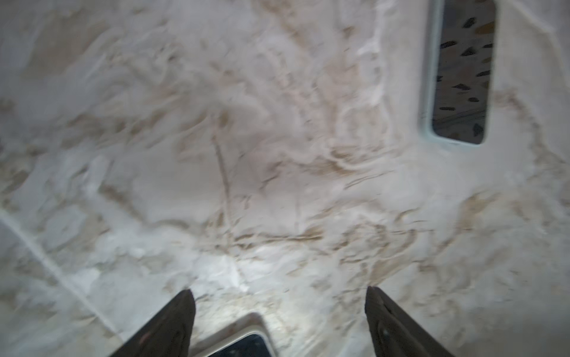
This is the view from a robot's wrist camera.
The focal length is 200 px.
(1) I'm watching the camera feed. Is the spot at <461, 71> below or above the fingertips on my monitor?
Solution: Above.
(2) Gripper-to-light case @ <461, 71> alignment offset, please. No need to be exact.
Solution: 19 centimeters right, then 9 centimeters up.
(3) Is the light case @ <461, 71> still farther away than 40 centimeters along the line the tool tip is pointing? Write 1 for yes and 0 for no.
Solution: 0
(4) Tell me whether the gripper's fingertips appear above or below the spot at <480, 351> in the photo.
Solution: Above.
